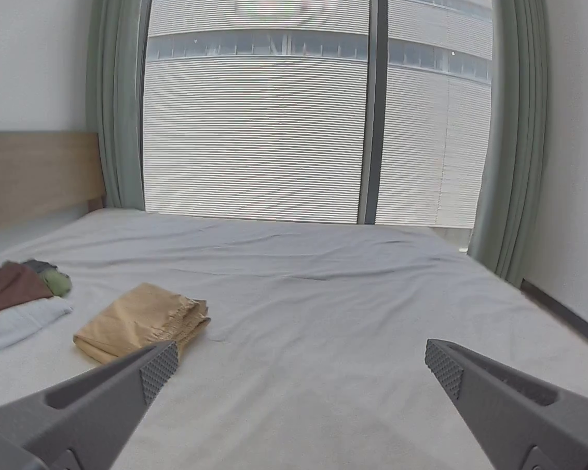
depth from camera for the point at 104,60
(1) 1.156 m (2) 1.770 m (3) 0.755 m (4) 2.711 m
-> 1
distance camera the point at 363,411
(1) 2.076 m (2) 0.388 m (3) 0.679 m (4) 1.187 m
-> 2
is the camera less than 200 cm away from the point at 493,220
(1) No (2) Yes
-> 2
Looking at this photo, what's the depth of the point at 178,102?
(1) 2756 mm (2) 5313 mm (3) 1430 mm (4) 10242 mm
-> 3
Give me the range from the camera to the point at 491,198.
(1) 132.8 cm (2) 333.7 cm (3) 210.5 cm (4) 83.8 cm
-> 1
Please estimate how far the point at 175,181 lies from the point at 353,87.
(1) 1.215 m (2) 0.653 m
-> 1
